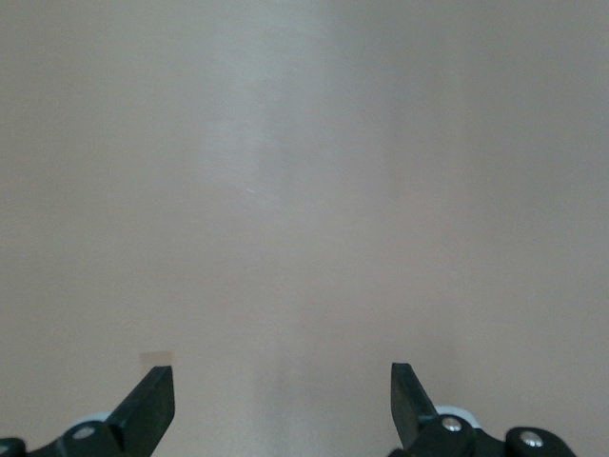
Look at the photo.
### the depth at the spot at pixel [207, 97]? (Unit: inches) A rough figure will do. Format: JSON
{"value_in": 14}

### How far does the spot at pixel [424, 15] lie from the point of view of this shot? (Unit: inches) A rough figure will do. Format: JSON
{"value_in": 14}

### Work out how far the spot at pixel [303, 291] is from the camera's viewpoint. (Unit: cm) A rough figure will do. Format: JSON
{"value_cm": 33}

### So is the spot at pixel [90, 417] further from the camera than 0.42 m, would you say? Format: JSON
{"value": false}

